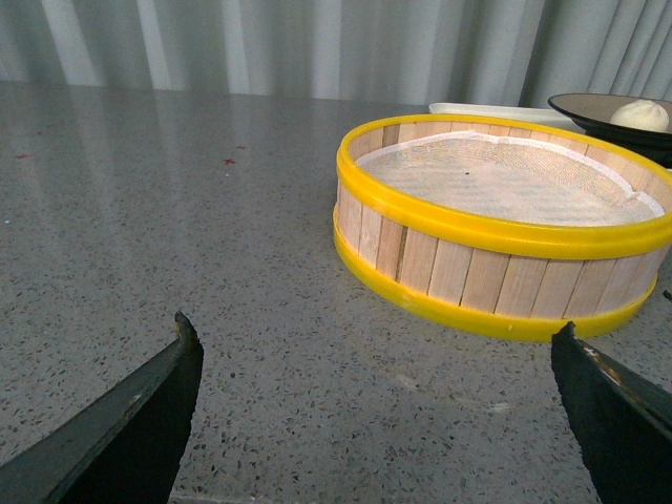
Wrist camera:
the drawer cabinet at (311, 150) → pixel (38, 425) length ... no drawer cabinet in view
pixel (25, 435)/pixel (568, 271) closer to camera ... pixel (25, 435)
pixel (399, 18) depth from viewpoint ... 0.67 m
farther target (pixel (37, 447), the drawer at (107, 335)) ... not in view
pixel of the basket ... (494, 231)
